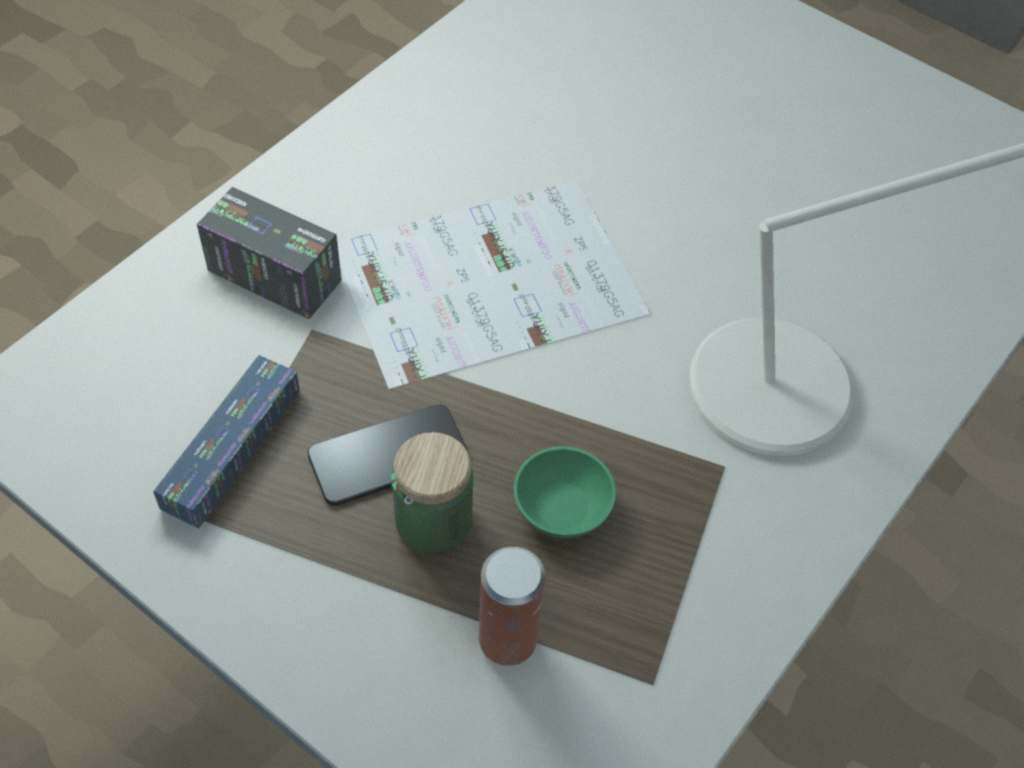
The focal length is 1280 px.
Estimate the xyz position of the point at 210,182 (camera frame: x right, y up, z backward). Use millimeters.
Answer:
(-541, 362, -2301)

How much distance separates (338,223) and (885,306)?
2.020ft

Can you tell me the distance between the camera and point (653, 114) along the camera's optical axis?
1.57 meters

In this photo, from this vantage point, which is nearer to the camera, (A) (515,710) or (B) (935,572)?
(A) (515,710)

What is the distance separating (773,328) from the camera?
123.6 cm

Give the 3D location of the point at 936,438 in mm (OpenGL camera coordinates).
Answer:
(434, -56, -1310)

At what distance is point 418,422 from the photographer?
4.220 feet

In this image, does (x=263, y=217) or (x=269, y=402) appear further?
(x=263, y=217)

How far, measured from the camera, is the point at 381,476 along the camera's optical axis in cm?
124.9

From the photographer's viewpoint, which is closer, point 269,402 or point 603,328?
point 269,402

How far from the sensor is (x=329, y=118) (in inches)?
60.84

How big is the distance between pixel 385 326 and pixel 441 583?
1.011ft

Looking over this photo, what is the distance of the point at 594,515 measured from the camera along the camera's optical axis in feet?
4.04

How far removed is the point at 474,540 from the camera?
122.1cm

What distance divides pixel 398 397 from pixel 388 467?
0.09 metres

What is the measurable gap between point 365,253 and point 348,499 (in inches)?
12.49

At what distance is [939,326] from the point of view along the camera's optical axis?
1395 millimetres
